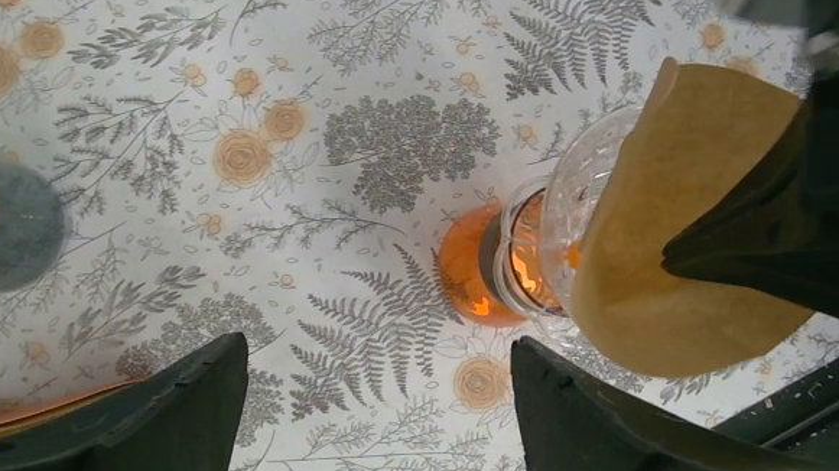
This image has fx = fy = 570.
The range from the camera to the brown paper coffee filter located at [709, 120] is 19.6 centimetres.
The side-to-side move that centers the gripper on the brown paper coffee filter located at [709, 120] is 11.6 centimetres right.
